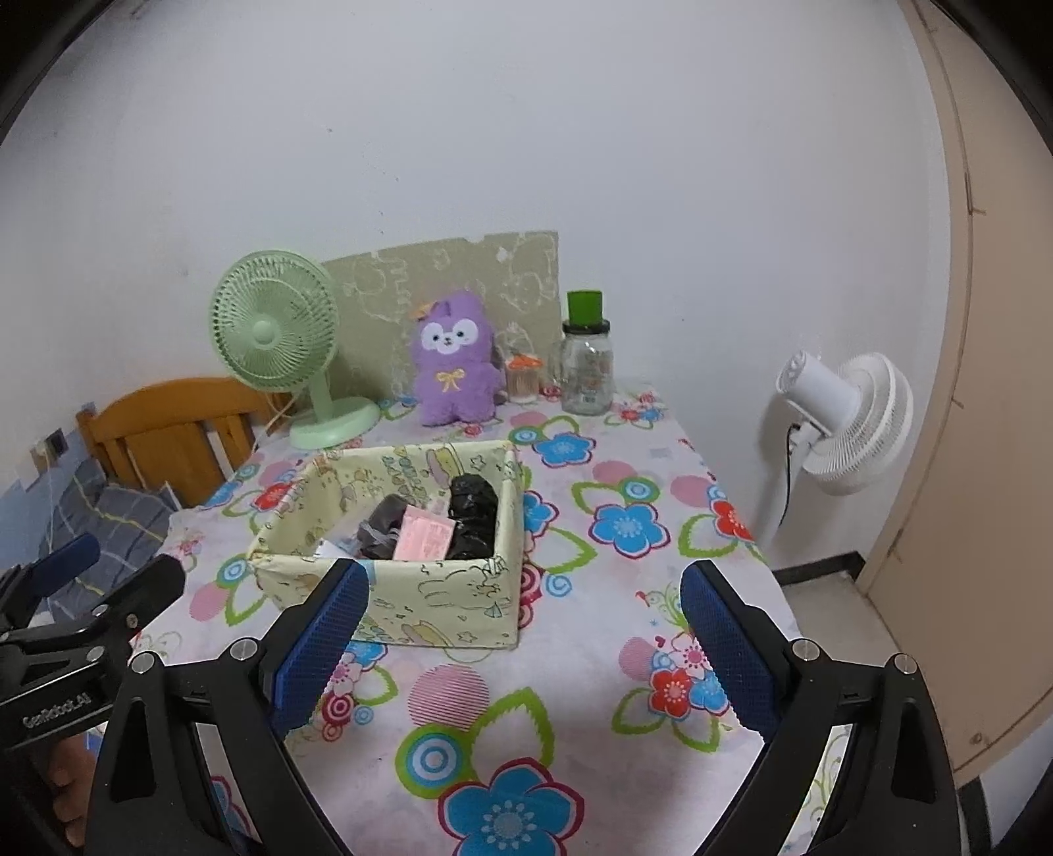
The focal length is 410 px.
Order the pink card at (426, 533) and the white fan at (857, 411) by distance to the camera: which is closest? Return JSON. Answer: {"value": "pink card"}
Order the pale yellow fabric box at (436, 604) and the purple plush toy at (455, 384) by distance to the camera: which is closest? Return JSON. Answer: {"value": "pale yellow fabric box"}
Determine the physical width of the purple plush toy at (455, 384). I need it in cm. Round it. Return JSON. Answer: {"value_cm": 12}
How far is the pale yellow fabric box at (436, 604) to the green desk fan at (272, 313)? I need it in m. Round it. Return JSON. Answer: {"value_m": 0.45}
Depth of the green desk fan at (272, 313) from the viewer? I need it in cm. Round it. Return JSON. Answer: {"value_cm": 45}
